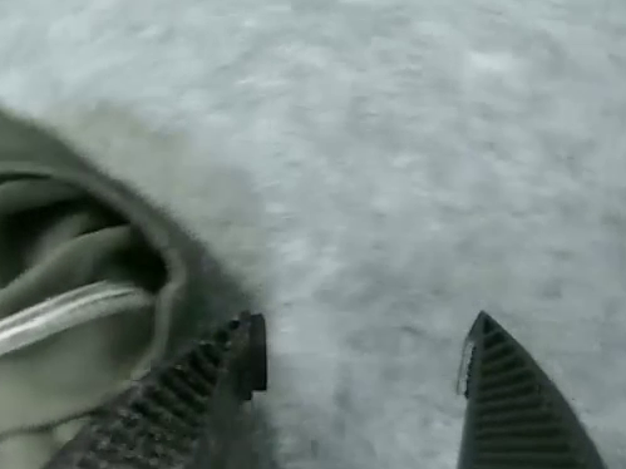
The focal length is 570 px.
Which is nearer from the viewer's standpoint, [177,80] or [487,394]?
[487,394]

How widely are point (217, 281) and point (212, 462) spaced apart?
0.068 metres

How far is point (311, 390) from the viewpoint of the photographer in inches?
5.95

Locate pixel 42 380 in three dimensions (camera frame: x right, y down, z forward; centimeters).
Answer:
(-5.9, 3.2, 12.2)

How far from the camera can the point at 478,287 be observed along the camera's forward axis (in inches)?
5.88

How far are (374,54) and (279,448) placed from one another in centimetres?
11.2

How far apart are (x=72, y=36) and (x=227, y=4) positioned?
50 millimetres

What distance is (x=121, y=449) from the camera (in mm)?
85

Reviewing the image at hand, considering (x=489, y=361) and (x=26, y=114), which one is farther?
(x=26, y=114)

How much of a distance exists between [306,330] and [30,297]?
0.224 feet

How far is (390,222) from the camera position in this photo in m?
0.155

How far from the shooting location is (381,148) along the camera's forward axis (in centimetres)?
15.8

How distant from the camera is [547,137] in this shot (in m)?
0.154

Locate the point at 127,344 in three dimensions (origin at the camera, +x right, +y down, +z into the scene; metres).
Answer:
(-0.043, 0.025, 0.131)

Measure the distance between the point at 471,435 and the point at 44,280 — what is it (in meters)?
0.094

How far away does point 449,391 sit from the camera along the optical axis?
0.146 meters

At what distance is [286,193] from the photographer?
16.0 cm

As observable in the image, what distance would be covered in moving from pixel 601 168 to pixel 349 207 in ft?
0.217

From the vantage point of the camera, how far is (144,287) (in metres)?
0.138

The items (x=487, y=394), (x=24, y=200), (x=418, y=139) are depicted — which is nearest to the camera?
(x=487, y=394)

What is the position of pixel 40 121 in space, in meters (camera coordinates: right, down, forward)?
(-0.083, -0.035, 0.174)

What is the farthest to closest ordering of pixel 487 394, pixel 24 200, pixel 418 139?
pixel 418 139
pixel 24 200
pixel 487 394
